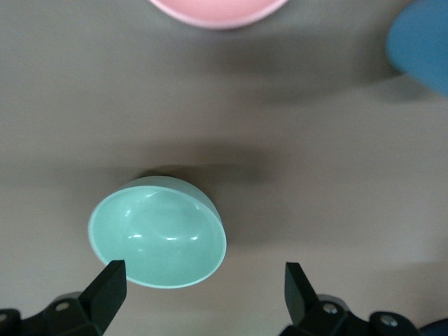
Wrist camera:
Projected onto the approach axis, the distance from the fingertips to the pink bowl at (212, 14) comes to 51 mm.
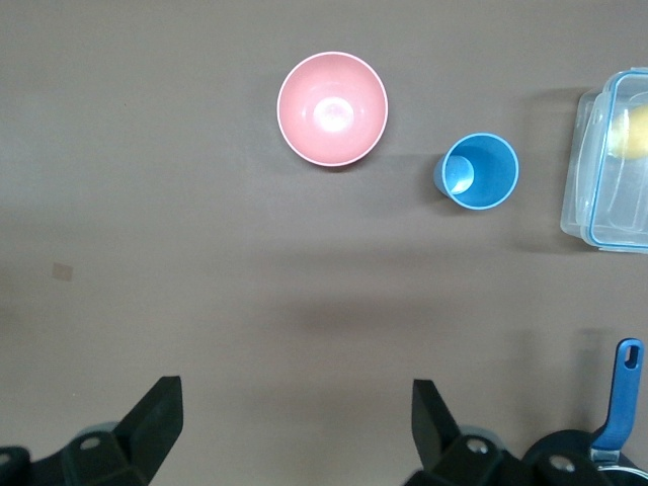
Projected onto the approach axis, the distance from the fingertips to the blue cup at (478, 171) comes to 366 mm.
